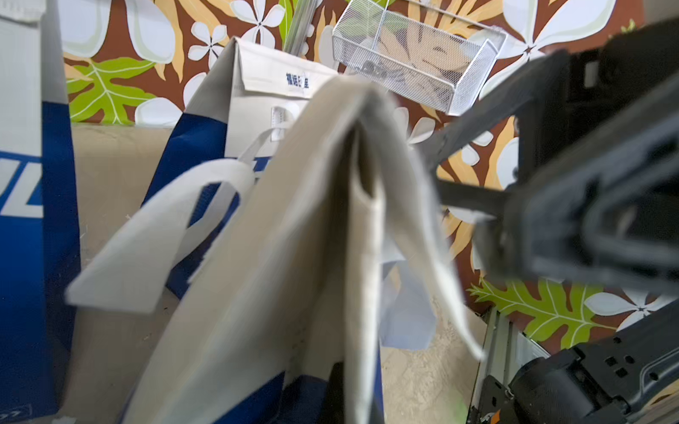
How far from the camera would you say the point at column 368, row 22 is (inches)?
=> 25.4 in
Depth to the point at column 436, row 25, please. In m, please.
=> 0.570 m
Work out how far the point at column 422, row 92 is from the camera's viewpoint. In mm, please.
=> 492 mm
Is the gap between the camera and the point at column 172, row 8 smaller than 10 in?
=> No
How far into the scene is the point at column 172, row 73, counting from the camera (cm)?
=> 59.8 cm
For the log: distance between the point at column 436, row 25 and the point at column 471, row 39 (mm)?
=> 77 mm
